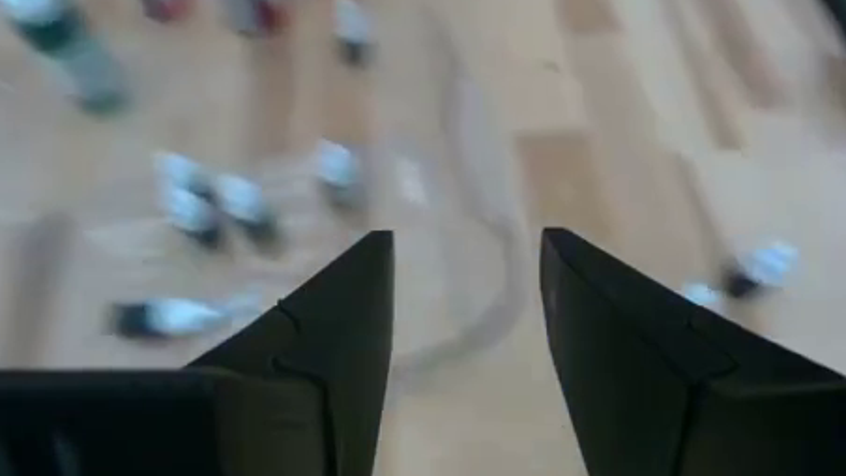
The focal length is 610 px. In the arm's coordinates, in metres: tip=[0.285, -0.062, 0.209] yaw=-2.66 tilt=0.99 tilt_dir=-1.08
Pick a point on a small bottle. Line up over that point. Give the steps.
Small bottle: at (40, 8)
Spot straight below the gripper: (446, 471)
Offset right in the image ≈ -0.211 m
Offset up in the image ≈ 0.201 m
Image right, in the arm's axes = (cos(yaw), sin(yaw)) = (cos(-2.66), sin(-2.66)) = (-0.886, -0.463)
Image up, in the arm's axes = (-sin(yaw), cos(yaw)) = (0.463, -0.886)
Move = offset right × image right + offset up × image up = -0.211 × (-0.886, -0.463) + 0.201 × (0.463, -0.886) = (0.280, -0.080) m
Target = tip + move = (0.285, -0.062) + (0.280, -0.080) = (0.565, -0.142) m
Distance to move = √(0.280² + (-0.080)²) = 0.291 m
Lined up already (within 0.02 m)? 0.291 ≥ 0.02, so no
